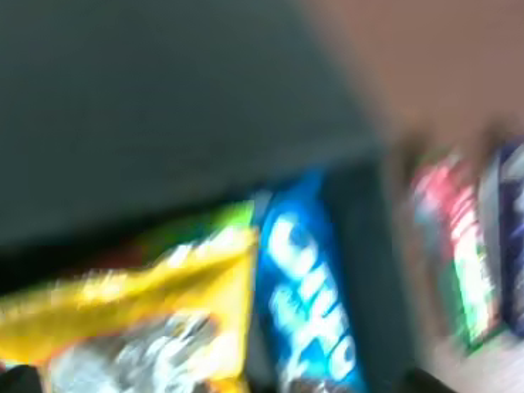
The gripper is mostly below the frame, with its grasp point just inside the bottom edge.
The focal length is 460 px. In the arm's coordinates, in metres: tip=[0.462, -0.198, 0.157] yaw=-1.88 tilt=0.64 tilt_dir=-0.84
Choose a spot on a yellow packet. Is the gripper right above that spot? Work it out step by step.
Yellow packet: at (139, 385)
Where the gripper would land: (128, 331)
Offset right in the image ≈ 0.007 m
Offset up in the image ≈ -0.024 m
Image right, in the arm's axes = (cos(yaw), sin(yaw)) = (cos(-1.88), sin(-1.88)) = (-0.304, -0.953)
Image up, in the arm's axes = (-sin(yaw), cos(yaw)) = (0.953, -0.304)
Move = offset right * image right + offset up * image up = 0.007 * (-0.304, -0.953) + (-0.024) * (0.953, -0.304) = (-0.025, 0.001) m
Target = tip + move = (0.462, -0.198) + (-0.025, 0.001) = (0.437, -0.197) m
Distance to move = sqrt((-0.025)^2 + 0.001^2) = 0.025 m
Lined up (within 0.02 m)? 0.025 >= 0.02, so no
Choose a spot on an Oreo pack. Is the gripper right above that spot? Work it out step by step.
Oreo pack: at (315, 327)
Where the gripper would land: (128, 331)
Offset right in the image ≈ 0.101 m
Offset up in the image ≈ -0.005 m
Image right, in the arm's axes = (cos(yaw), sin(yaw)) = (cos(-1.88), sin(-1.88)) = (-0.304, -0.953)
Image up, in the arm's axes = (-sin(yaw), cos(yaw)) = (0.953, -0.304)
Move = offset right * image right + offset up * image up = 0.101 * (-0.304, -0.953) + (-0.005) * (0.953, -0.304) = (-0.035, -0.095) m
Target = tip + move = (0.462, -0.198) + (-0.035, -0.095) = (0.427, -0.293) m
Distance to move = sqrt((-0.035)^2 + (-0.095)^2) = 0.101 m
Lined up (within 0.02 m)? 0.101 >= 0.02, so no
